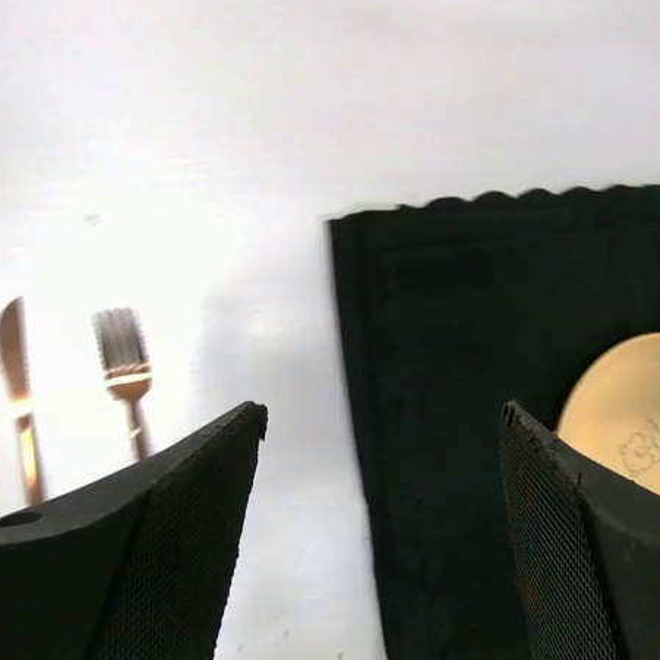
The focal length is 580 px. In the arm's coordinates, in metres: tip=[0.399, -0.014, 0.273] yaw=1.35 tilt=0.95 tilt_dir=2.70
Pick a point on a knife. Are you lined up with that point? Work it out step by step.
Knife: pixel (16, 401)
Spot straight below the gripper: (279, 384)
Error right in the image: about -0.160 m
Error up in the image: about -0.011 m
Image right, in the arm's axes = (cos(yaw), sin(yaw)) = (cos(1.35), sin(1.35)) = (0.219, 0.976)
Image up, in the arm's axes = (-sin(yaw), cos(yaw)) = (-0.976, 0.219)
Move = error right * image right + error up * image up = -0.160 * (0.219, 0.976) + (-0.011) * (-0.976, 0.219) = (-0.024, -0.159) m
New position = tip + move = (0.399, -0.014) + (-0.024, -0.159) = (0.375, -0.173) m
Distance to move = sqrt((-0.024)^2 + (-0.159)^2) = 0.161 m
Lined up (within 0.02 m)? 0.161 >= 0.02, so no
